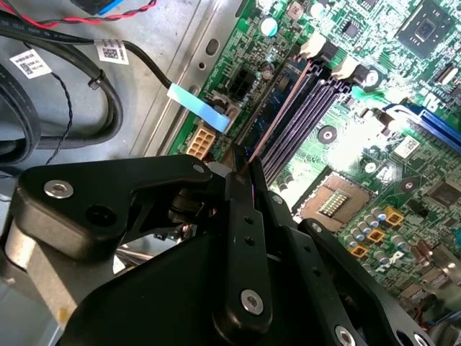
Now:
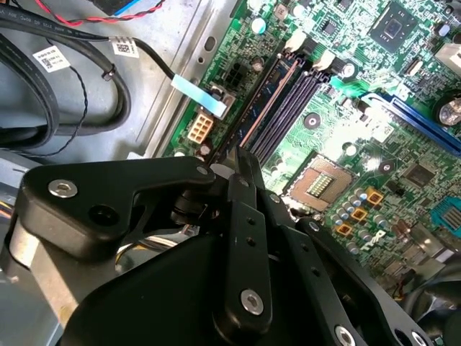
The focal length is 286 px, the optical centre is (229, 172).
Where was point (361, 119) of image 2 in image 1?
[382, 132]
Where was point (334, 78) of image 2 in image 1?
[356, 88]
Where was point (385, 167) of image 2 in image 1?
[406, 185]
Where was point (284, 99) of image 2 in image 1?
[297, 110]
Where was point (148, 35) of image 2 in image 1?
[142, 37]
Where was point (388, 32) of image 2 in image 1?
[419, 34]
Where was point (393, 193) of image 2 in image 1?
[415, 213]
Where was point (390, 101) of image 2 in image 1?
[418, 114]
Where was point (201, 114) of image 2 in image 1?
[201, 128]
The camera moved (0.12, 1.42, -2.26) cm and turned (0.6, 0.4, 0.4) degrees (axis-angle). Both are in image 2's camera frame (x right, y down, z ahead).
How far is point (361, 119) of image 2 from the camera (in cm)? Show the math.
In image 1: (382, 132)
Lens distortion: small
Without the rotation = (382, 132) rotated by (-0.6, -0.4, -0.4) degrees = (379, 134)
Parallax in x = 379 - 361 = 18 px
Pixels from centre = 379 - 229 = 150 px
Depth = (focal length * move right - pixels from centre * move ahead) / parallax = (286 * 0.12 - 150 * (-2.26)) / 18 = (34.32 - (-339)) / 18 = 373.32 / 18 = 20.7 cm
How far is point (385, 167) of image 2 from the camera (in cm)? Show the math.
In image 1: (406, 185)
Lens distortion: small
Without the rotation = (406, 185) rotated by (-0.6, -0.4, -0.4) degrees = (403, 187)
Parallax in y = 187 - 167 = 20 px
Pixels from centre = 187 - 172 = 15 px
Depth = (focal length * move down - pixels from centre * move ahead) / parallax = (286 * 1.42 - 15 * (-2.26)) / 20 = (406.12 - (-33.9)) / 20 = 440.02 / 20 = 22.0 cm
